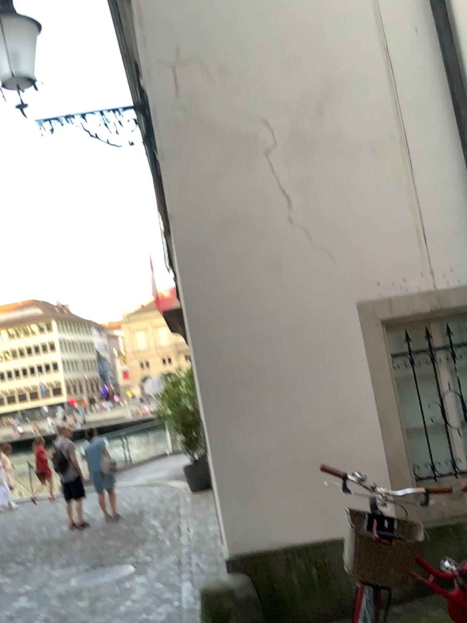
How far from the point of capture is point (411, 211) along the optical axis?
4.67m

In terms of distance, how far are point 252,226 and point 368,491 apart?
2.25 meters

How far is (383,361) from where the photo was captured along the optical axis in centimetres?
463

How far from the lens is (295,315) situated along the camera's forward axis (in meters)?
4.62

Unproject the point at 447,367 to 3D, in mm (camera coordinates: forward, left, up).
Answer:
(4762, -1570, -408)

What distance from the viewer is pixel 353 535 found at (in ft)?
9.49

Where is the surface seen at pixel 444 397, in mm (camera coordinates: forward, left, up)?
(4759, -1549, -631)

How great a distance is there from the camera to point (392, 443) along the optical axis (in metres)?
4.56

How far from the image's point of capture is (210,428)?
4.56m

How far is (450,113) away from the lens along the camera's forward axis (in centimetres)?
468

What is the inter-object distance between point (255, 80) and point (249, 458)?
2745 mm

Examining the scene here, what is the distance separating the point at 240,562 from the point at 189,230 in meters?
2.37

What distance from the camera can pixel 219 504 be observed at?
4549mm

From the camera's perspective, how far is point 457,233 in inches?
182

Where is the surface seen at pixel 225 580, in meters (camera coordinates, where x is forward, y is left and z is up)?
(4.42, 0.06, -1.85)

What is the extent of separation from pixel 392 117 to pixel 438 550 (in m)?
3.05

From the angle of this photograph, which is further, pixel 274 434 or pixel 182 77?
pixel 182 77

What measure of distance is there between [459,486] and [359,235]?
205 centimetres

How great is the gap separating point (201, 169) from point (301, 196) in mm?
758
